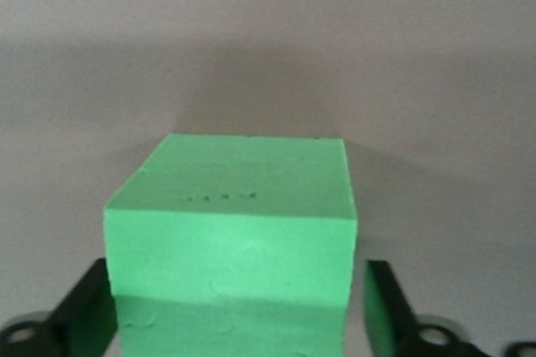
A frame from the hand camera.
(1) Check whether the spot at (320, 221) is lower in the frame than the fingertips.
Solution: No.
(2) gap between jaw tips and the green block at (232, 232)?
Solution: The fingertips are 59 mm from the green block at (232, 232).
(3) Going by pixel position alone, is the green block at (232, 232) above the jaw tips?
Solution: Yes.
